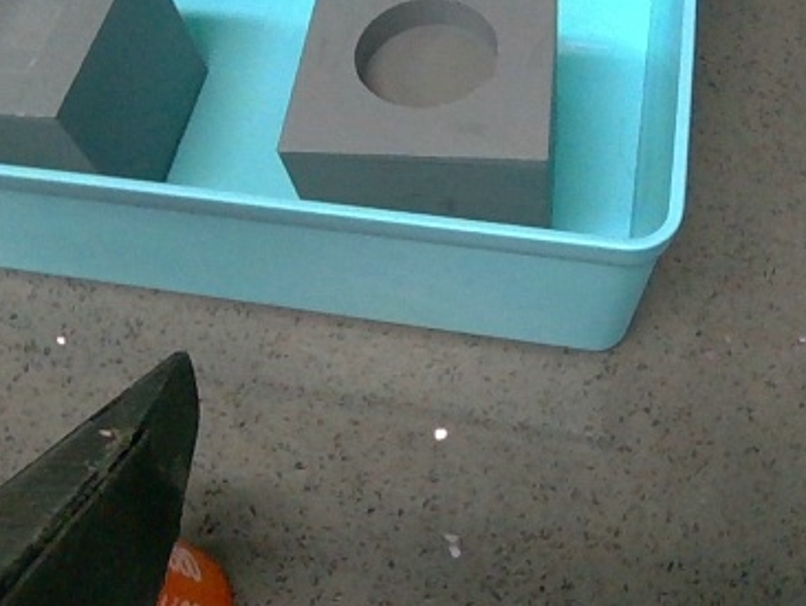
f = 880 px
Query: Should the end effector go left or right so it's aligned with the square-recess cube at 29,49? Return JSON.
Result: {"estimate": "left"}
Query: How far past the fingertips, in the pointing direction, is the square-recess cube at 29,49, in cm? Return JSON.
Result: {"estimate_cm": 24.4}
